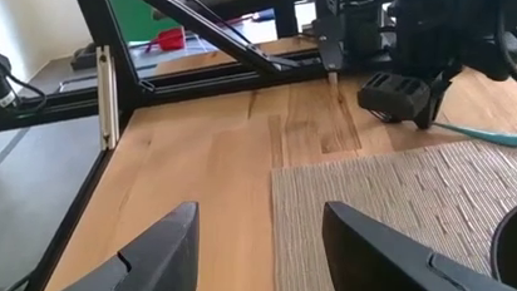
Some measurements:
Determine how far the end effector tips are from the utensil at (x=485, y=134). Answer in cm. Tell me briefly. -> The distance separating the utensil at (x=485, y=134) from the fingertips is 39.7 centimeters.
